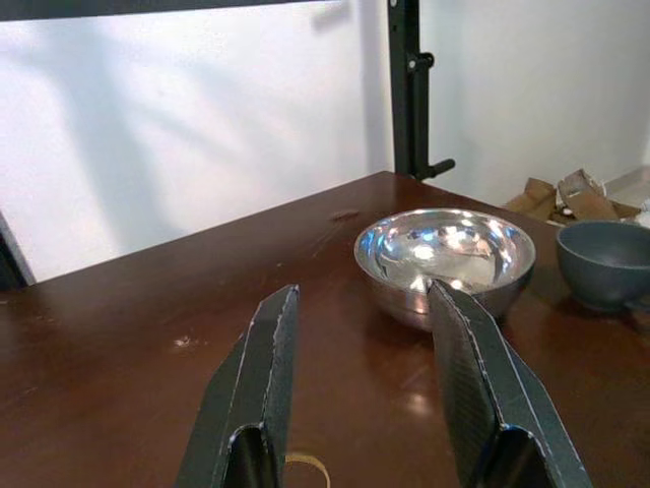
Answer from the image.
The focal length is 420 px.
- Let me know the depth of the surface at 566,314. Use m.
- 0.379 m.
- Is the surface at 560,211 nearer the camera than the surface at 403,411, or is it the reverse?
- The surface at 403,411.
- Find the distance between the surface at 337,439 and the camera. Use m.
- 0.289 m.
